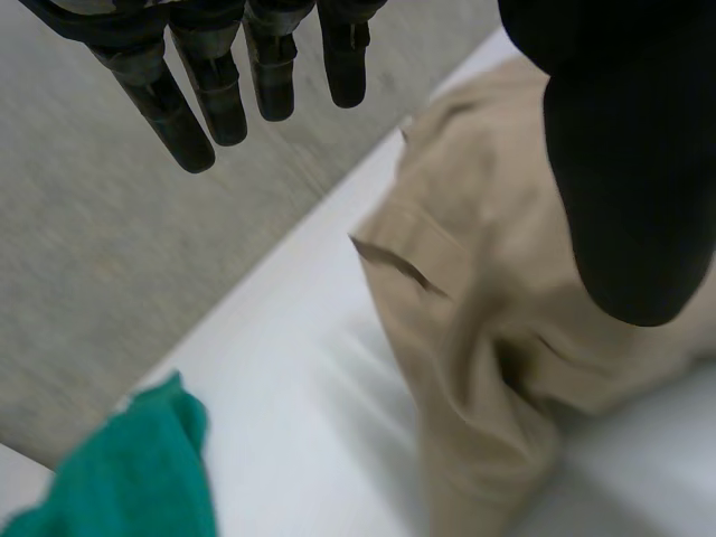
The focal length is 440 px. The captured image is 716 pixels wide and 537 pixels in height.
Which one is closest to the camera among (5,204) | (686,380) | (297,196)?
(686,380)

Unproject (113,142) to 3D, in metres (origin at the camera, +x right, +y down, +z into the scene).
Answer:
(-0.319, -0.168, 0.566)

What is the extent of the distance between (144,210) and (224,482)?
1.330 ft

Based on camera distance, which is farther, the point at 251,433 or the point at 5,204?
the point at 5,204

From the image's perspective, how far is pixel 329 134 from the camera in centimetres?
70.3

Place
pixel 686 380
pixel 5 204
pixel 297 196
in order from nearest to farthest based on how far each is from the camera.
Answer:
pixel 686 380 → pixel 5 204 → pixel 297 196

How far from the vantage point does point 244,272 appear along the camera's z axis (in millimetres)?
684

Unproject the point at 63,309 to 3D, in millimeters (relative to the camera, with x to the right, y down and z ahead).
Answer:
(-394, 50, 580)

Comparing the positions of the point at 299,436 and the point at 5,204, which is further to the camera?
the point at 5,204

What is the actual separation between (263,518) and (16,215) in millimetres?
489

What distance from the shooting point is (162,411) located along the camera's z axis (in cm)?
42.3

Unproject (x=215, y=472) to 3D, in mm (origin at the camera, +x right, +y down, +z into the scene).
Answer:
(-119, 166, 360)

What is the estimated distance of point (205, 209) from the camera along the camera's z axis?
638 millimetres

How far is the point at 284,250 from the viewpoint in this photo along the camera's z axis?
2.194 ft

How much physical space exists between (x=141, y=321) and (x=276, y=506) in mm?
428

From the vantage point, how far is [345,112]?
2.323 ft

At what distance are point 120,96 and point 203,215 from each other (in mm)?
181

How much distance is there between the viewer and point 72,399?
0.608 metres

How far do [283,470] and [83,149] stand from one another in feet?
1.577

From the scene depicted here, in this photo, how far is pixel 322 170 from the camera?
70.9cm

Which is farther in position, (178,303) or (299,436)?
(178,303)

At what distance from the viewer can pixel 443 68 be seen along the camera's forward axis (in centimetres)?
77.4

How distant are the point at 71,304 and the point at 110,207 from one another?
0.463 ft
